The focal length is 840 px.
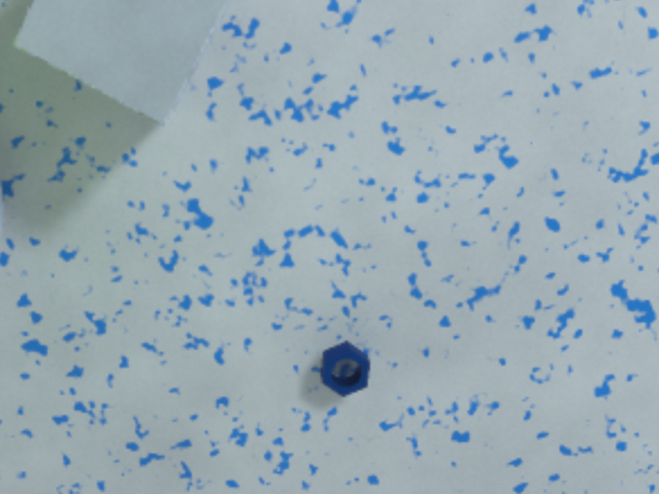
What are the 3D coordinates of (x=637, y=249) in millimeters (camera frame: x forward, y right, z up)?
(245, 84, -1)

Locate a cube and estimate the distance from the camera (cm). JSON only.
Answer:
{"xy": [127, 5], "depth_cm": 17.8}

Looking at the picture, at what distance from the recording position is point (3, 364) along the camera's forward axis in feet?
0.77

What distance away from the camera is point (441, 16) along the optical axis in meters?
0.22

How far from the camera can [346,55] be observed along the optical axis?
0.22 m

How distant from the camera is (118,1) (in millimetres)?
178

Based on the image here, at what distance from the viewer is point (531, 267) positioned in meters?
0.24

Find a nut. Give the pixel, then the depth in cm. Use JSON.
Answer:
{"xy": [344, 382], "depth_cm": 24.3}

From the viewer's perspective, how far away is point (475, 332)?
0.25 meters

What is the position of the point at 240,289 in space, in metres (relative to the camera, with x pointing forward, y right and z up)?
(0.236, -0.025, -0.012)

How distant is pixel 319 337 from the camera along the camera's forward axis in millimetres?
242

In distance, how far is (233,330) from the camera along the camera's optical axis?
0.24m
